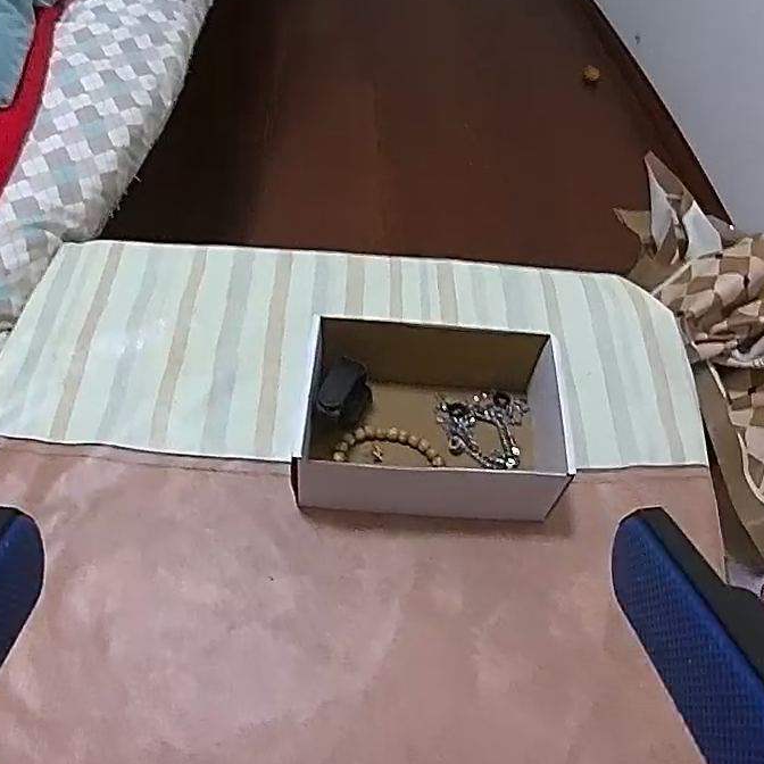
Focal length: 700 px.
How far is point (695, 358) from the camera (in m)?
0.809
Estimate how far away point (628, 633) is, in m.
0.409
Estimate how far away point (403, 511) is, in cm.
46.8
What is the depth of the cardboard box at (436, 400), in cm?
50.8
